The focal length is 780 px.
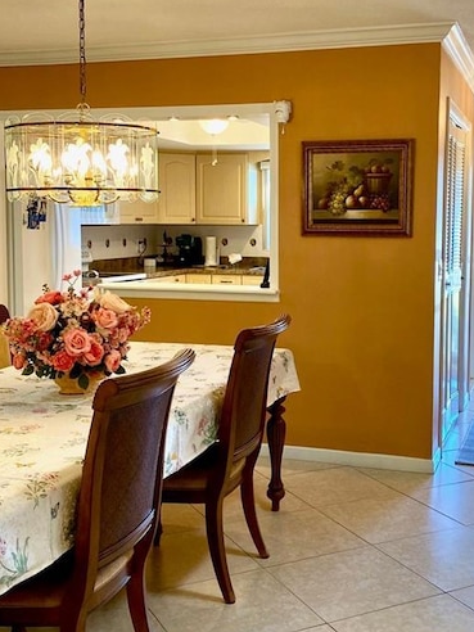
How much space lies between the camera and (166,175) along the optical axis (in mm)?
7491

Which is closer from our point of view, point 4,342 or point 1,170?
point 4,342

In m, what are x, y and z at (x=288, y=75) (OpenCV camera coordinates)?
(0.29, -1.35, 4.32)

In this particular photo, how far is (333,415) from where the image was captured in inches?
176

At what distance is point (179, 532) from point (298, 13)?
2.54 meters

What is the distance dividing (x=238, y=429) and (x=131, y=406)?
39.3 inches

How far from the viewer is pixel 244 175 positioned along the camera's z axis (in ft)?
24.5

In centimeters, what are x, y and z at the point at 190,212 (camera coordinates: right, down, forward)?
(-44, -100, 757)

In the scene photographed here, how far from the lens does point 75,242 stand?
17.5 ft

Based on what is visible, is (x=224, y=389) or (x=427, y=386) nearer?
(x=224, y=389)

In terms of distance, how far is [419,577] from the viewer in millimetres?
3110

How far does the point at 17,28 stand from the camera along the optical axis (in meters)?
4.22

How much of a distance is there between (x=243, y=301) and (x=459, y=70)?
1.95 m

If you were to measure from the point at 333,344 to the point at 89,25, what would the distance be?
7.12 feet

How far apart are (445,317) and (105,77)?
250 centimetres

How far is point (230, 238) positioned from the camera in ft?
26.1

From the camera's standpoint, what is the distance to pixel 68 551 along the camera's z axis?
6.96 feet

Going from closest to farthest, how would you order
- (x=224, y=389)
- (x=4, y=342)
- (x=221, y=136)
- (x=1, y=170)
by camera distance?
1. (x=224, y=389)
2. (x=4, y=342)
3. (x=1, y=170)
4. (x=221, y=136)

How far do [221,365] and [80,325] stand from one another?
33.2 inches

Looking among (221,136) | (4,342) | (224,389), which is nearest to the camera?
(224,389)

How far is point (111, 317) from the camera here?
8.95 feet

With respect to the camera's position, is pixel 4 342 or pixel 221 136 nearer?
pixel 4 342

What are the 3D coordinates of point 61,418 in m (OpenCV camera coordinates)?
(-0.56, 0.32, 2.56)
